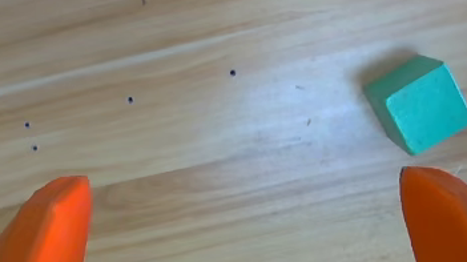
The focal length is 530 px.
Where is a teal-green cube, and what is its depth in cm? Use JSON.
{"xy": [418, 101], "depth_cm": 29.4}
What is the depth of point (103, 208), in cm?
35.7
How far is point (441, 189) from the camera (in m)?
0.12
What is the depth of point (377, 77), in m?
0.33
